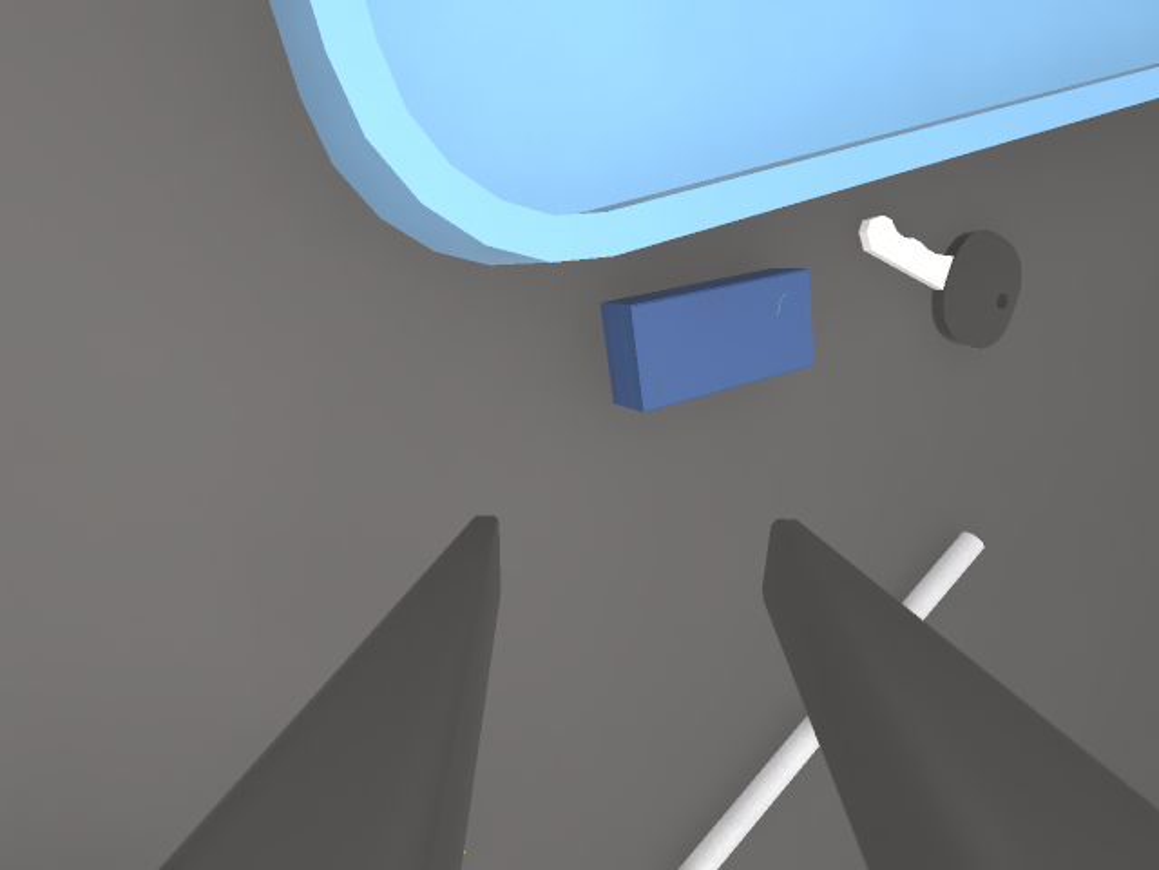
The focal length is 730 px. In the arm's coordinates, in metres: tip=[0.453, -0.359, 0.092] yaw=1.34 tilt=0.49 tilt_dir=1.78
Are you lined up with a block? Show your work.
Block: at (707, 338)
Where the gripper would land: (542, 497)
Error right in the picture ~ 0.027 m
Error up in the picture ~ 0.029 m
Picture right, in the arm's axes = (cos(yaw), sin(yaw)) = (cos(1.34), sin(1.34)) = (0.229, 0.973)
Picture up, in the arm's axes = (-sin(yaw), cos(yaw)) = (-0.973, 0.229)
Move = error right * picture right + error up * picture up = 0.027 * (0.229, 0.973) + 0.029 * (-0.973, 0.229) = (-0.022, 0.033) m
New position = tip + move = (0.453, -0.359) + (-0.022, 0.033) = (0.431, -0.326) m
Distance to move = sqrt((-0.022)**2 + 0.033**2) = 0.040 m
Lined up (within 0.02 m)? 0.040 >= 0.02, so no
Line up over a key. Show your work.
Key: at (957, 280)
Where the gripper would land: (542, 497)
Error right in the picture ~ 0.102 m
Error up in the picture ~ 0.041 m
Picture right, in the arm's axes = (cos(yaw), sin(yaw)) = (cos(1.34), sin(1.34)) = (0.229, 0.973)
Picture up, in the arm's axes = (-sin(yaw), cos(yaw)) = (-0.973, 0.229)
Move = error right * picture right + error up * picture up = 0.102 * (0.229, 0.973) + 0.041 * (-0.973, 0.229) = (-0.017, 0.109) m
New position = tip + move = (0.453, -0.359) + (-0.017, 0.109) = (0.436, -0.250) m
Distance to move = sqrt((-0.017)**2 + 0.109**2) = 0.110 m
Lined up already (within 0.02 m)? 0.110 >= 0.02, so no
